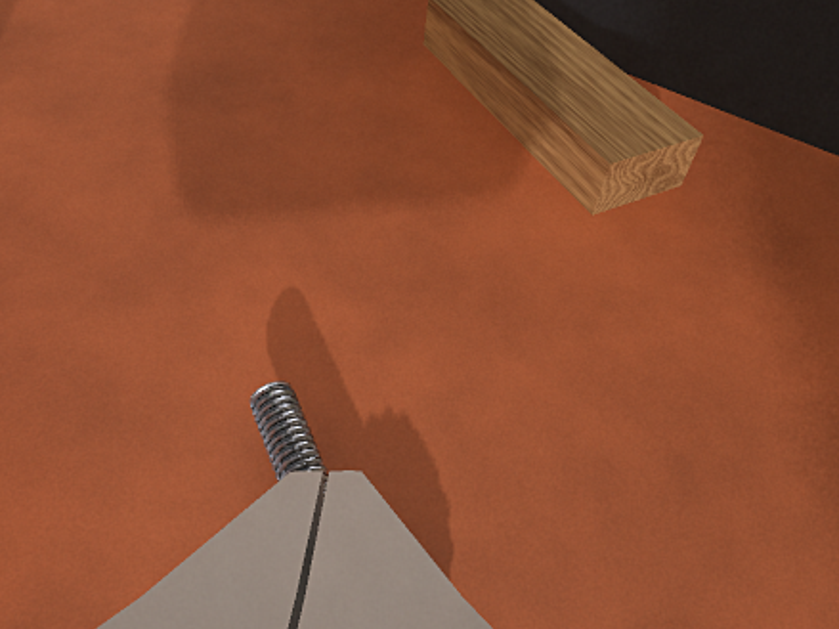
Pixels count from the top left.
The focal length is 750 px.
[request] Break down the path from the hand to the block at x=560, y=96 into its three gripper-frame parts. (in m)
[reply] 0.072 to the right, 0.038 up, 0.192 forward
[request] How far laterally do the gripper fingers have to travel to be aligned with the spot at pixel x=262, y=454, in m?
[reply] 0.024 to the left
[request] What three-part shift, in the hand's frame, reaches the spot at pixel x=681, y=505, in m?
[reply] 0.084 to the right, 0.055 down, 0.072 forward
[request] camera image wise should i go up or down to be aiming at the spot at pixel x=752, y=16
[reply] up
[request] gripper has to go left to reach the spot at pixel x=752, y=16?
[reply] no
